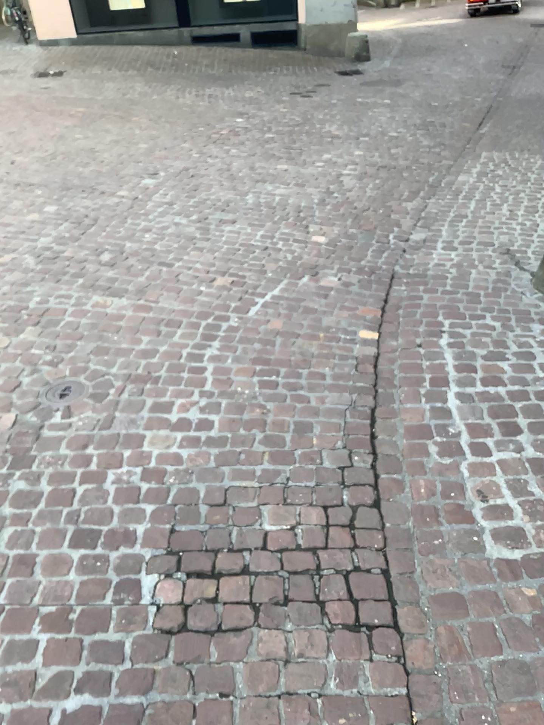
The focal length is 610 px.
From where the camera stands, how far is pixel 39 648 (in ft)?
5.24

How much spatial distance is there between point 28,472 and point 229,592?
0.91 meters

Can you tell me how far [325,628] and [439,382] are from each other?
4.32ft

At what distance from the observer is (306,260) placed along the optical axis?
12.7ft

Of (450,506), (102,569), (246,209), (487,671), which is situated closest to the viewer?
(487,671)

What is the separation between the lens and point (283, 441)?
7.64ft

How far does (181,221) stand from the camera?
14.7ft

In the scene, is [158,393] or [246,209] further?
[246,209]

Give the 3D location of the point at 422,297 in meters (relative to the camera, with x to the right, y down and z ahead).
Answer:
(0.84, -0.32, 3.40)

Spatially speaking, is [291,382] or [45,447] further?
[291,382]

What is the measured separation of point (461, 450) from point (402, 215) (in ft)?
9.02

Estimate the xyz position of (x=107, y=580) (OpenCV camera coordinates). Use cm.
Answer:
(-48, 66, 178)

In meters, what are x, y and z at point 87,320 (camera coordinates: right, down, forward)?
(-0.95, -0.18, 3.18)

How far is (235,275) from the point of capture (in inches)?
145

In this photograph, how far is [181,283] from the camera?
357 centimetres

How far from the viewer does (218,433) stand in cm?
238

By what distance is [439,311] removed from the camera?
3.23 m

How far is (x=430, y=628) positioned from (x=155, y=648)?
2.40 ft

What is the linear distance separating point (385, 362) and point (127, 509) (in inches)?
53.7

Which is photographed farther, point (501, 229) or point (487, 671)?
point (501, 229)

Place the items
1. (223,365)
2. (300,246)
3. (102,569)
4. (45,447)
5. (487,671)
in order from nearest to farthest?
(487,671), (102,569), (45,447), (223,365), (300,246)

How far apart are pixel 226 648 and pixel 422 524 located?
2.41 ft

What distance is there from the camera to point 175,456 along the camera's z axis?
7.44ft
